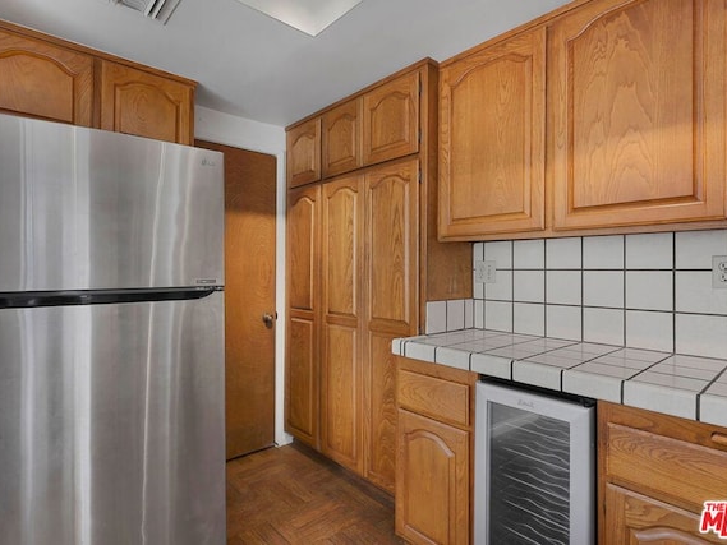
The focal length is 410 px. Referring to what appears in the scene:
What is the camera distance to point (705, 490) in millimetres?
1016

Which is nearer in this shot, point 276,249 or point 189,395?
point 189,395

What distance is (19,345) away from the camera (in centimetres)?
116

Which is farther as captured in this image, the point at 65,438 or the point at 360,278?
the point at 360,278

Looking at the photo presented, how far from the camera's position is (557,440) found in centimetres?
127

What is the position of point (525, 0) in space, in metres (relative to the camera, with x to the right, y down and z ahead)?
(0.58, -0.98, 1.48)

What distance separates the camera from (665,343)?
1557 millimetres

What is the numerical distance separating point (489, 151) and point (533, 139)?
19 centimetres

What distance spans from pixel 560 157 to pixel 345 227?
1.14 m

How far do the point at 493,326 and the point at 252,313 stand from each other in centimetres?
149

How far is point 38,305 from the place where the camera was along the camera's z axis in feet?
3.88

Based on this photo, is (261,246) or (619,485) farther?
(261,246)

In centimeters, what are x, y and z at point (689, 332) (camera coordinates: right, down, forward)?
(118, 22, 151)

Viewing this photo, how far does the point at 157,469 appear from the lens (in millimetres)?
1388

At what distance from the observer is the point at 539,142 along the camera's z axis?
160 cm

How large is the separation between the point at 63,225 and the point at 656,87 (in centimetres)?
191

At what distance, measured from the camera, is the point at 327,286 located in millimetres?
2419

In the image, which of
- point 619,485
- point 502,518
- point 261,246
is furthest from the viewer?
point 261,246

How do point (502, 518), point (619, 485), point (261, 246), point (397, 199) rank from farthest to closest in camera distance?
point (261, 246) > point (397, 199) > point (502, 518) > point (619, 485)

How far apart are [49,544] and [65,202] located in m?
1.04

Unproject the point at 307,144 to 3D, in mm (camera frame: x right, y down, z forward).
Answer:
(-362, -818, 2589)

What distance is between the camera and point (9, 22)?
5.05 feet

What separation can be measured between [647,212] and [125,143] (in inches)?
68.1
